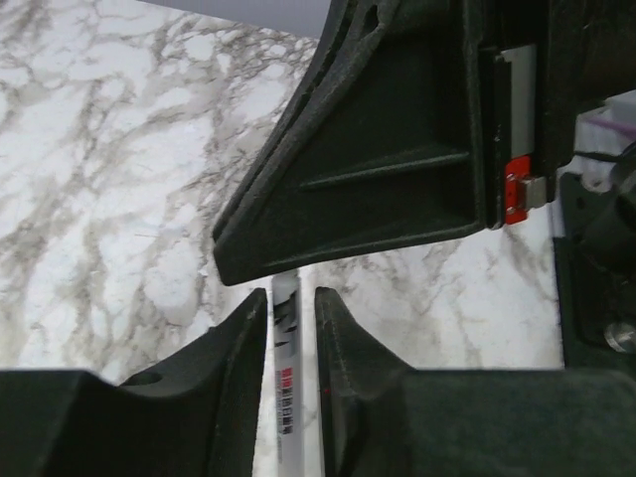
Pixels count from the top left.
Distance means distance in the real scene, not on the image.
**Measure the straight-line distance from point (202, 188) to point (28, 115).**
21.3 cm

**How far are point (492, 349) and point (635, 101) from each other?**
42.7 cm

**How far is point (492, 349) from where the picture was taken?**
35.6 cm

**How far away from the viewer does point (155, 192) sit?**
41.1 cm

